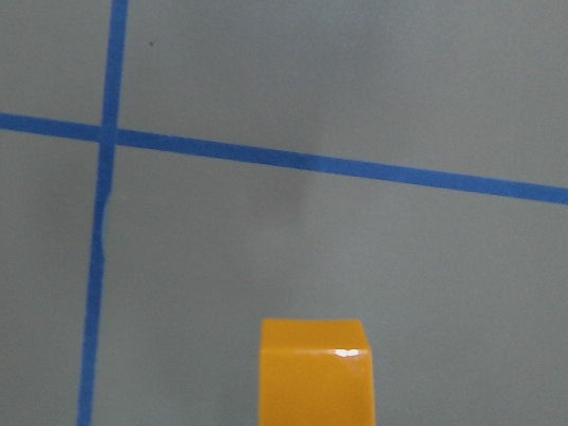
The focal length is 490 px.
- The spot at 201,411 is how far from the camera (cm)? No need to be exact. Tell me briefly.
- 32 cm or so.
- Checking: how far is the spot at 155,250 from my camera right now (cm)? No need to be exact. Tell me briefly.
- Around 31 cm.
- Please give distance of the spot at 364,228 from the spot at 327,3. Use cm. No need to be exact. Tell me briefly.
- Roughly 14 cm.
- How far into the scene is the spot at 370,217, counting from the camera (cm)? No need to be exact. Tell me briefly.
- Looks like 31 cm.
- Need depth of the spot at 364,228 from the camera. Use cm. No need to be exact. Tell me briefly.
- Looks like 31 cm.
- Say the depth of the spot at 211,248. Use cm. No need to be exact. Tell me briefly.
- Depth: 31 cm.
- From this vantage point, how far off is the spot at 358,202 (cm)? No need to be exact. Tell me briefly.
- It's about 30 cm away.
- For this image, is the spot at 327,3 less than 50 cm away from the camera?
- Yes
